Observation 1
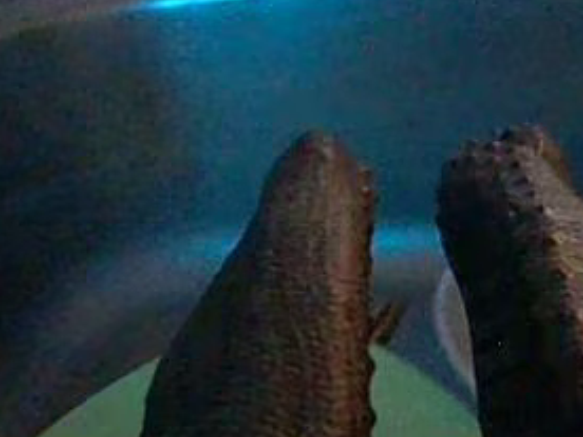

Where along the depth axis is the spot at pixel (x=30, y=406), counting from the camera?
approx. 427 mm

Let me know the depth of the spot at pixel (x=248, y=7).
approx. 447 mm

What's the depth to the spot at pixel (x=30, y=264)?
approx. 456 mm

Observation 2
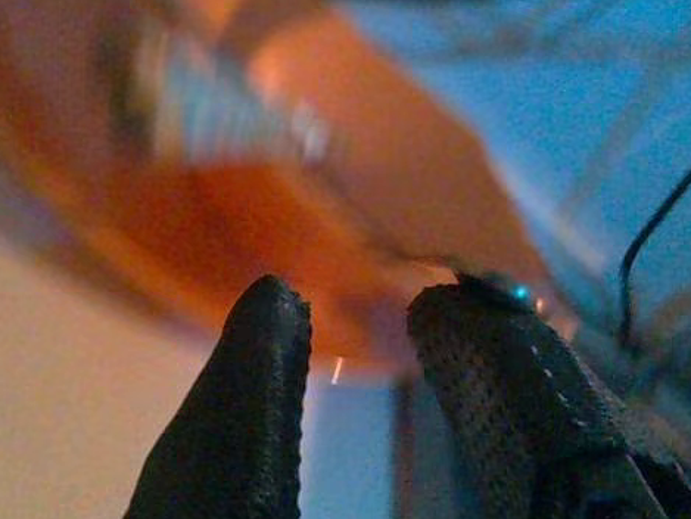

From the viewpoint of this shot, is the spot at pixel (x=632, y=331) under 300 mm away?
no

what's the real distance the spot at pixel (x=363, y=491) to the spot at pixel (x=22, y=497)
approx. 101 mm

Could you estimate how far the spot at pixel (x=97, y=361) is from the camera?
approx. 141 mm

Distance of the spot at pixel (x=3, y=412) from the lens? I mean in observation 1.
approx. 418 mm

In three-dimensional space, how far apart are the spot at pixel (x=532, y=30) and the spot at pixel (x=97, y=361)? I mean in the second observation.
approx. 339 mm

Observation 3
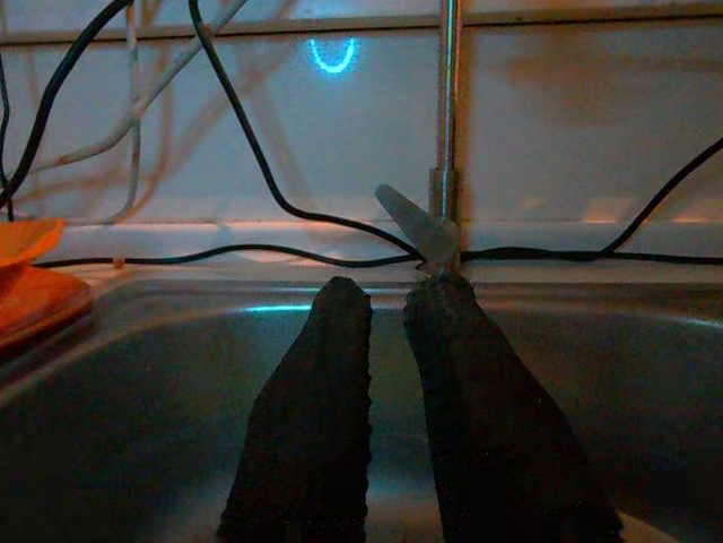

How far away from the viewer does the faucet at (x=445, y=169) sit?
approx. 337 mm

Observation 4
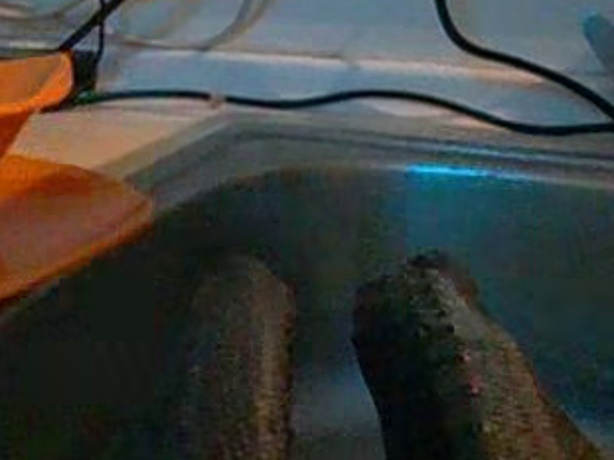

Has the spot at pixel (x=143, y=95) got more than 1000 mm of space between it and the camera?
no

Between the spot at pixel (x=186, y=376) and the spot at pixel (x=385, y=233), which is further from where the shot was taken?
the spot at pixel (x=385, y=233)

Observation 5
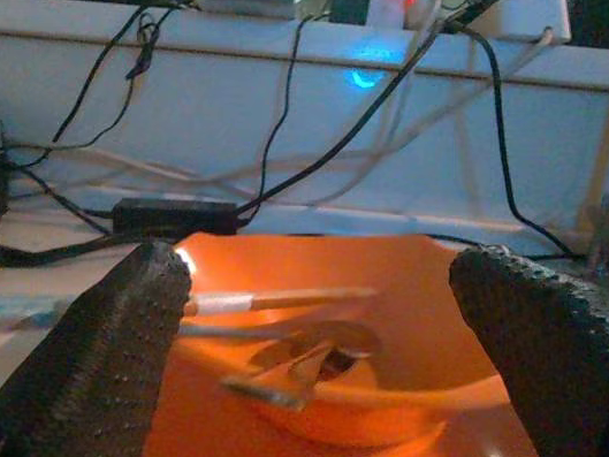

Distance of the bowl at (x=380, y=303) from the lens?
approx. 278 mm

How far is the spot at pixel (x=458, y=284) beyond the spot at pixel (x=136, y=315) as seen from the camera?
approx. 28 mm

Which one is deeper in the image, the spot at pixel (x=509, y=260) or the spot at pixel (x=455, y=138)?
the spot at pixel (x=455, y=138)

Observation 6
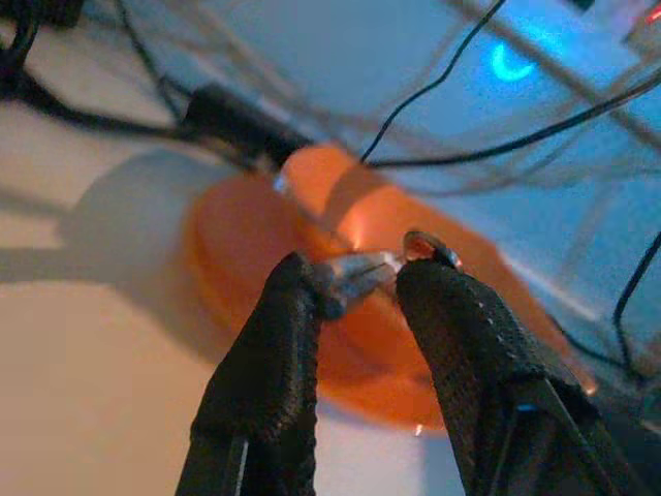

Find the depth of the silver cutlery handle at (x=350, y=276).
approx. 111 mm

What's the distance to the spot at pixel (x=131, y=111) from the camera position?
approx. 305 mm

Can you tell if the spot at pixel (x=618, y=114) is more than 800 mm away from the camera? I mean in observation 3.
no

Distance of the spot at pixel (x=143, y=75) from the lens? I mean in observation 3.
approx. 377 mm

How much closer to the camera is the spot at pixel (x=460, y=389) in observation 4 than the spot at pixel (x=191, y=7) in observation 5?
406 mm

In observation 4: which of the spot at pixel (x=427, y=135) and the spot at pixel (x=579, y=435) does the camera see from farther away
the spot at pixel (x=427, y=135)

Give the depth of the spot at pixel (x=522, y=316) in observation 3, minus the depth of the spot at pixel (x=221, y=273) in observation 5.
64 mm

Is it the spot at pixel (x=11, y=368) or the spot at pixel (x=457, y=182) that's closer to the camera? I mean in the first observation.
the spot at pixel (x=457, y=182)

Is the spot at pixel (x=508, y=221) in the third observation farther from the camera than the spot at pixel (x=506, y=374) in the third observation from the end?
yes

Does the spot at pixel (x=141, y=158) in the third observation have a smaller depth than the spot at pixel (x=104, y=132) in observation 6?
no

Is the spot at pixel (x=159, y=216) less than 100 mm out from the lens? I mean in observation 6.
no

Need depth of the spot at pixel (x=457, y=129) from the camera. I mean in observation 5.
approx. 517 mm

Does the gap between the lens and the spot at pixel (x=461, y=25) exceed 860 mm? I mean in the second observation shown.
no

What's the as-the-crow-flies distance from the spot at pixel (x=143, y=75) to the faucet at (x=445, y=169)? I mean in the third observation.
approx. 262 mm

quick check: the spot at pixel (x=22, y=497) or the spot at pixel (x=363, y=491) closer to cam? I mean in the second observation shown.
the spot at pixel (x=22, y=497)

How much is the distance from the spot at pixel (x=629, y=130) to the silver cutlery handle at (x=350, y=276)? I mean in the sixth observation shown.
approx. 365 mm

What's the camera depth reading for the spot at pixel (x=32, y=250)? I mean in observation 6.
approx. 170 mm

